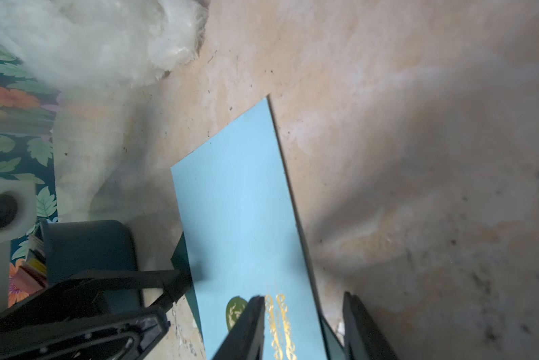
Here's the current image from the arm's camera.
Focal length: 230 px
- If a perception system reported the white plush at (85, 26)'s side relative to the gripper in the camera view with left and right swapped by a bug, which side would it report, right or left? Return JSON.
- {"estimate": "right"}
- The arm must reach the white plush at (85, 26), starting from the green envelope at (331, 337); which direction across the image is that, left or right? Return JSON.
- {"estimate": "left"}
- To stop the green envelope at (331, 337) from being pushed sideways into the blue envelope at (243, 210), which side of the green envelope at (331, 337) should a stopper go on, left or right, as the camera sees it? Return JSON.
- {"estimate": "left"}
